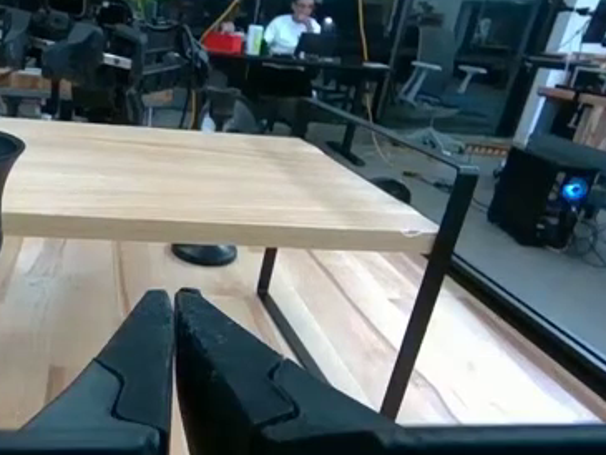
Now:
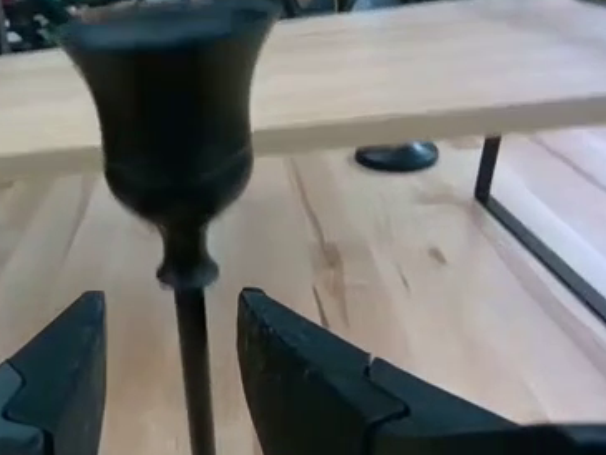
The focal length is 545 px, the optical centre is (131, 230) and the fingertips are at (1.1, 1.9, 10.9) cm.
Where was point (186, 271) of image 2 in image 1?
out of view
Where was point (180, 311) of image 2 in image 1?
out of view
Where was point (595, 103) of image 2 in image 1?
[315, 235]
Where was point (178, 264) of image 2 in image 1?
out of view
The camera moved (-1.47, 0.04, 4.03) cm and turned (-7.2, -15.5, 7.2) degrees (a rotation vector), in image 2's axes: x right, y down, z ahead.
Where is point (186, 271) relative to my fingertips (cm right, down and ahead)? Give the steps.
Match in image 1: out of view, so can't triangulate
Depth ≈ 9.1 cm
Right of the camera = (x - centre x) * depth / focal length = (186 - 131) * 9.1 / 545 = 0.9 cm
Down from the camera = (y - centre y) * depth / focal length = (271 - 230) * 9.1 / 545 = 0.7 cm
Offset = (right, down, depth) - fingertips = (0.9, 0.7, 9.1) - (1.1, 1.9, 10.9) = (-0.2, -1.2, -1.8) cm
Between the fingers? maybe
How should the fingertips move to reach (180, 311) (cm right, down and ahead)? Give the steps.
Match in image 1: out of view, so can't triangulate
Depth ≈ 10.0 cm
Right of the camera = (x - centre x) * depth / focal length = (180 - 131) * 10.0 / 545 = 0.9 cm
Down from the camera = (y - centre y) * depth / focal length = (311 - 230) * 10.0 / 545 = 1.5 cm
Offset = (right, down, depth) - fingertips = (0.9, 1.5, 10.0) - (1.1, 1.9, 10.9) = (-0.2, -0.4, -0.9) cm
Between the fingers? yes
